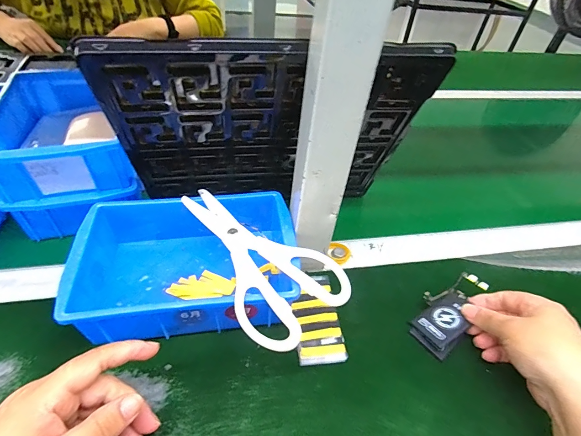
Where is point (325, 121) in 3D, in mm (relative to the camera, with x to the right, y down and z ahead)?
(26, -72, 251)

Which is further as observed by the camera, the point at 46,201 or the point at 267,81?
the point at 46,201

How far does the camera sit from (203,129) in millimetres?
325

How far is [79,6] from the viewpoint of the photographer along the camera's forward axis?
0.827 metres

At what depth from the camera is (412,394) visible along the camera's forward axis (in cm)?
29.7

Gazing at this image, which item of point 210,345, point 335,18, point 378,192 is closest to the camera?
point 335,18

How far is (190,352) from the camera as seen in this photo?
30.9 cm

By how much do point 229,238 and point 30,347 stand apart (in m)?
0.204

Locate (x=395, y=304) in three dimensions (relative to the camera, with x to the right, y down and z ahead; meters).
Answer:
(0.112, 0.093, 0.358)

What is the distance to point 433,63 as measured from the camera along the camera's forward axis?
0.283m

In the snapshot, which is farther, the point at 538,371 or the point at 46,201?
the point at 46,201

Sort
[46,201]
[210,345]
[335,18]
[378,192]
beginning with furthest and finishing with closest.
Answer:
[378,192] → [46,201] → [210,345] → [335,18]

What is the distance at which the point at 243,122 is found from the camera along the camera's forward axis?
0.322 m

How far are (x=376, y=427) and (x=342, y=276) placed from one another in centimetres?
12.5

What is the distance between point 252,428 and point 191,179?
0.886 ft

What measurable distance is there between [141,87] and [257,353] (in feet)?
0.826

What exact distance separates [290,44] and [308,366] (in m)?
0.272

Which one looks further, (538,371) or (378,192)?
(378,192)

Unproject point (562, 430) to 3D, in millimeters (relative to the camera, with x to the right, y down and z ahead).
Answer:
(193, 151, 237)

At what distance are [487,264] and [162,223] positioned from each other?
1.288 ft

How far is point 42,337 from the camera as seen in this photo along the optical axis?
30.9cm

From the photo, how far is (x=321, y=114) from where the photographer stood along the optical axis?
246mm

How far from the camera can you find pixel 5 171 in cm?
32.0
